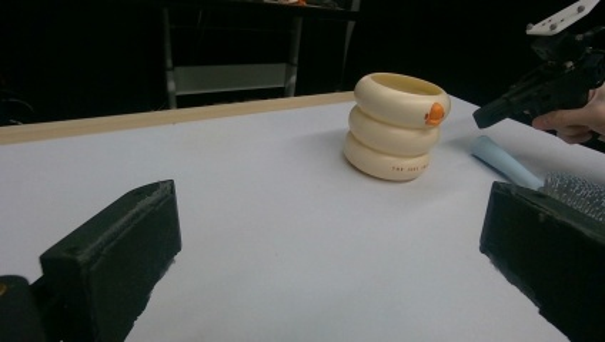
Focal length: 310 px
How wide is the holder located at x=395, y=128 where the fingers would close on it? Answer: Approx. 3.9 inches
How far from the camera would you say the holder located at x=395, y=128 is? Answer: Approx. 12.4 inches
